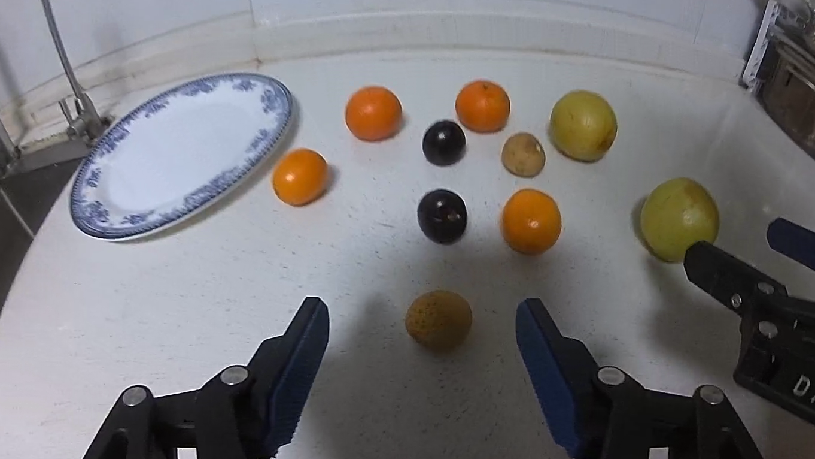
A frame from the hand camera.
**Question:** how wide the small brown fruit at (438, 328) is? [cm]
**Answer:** Approx. 2.8 cm.

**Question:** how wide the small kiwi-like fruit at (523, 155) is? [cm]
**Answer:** Approx. 2.8 cm.

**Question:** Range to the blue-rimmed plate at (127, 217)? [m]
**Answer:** Approx. 0.196 m.

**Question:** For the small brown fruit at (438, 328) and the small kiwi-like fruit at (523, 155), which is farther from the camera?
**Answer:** The small kiwi-like fruit.

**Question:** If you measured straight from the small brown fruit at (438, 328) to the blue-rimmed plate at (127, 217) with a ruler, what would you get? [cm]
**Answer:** Approx. 22.2 cm.

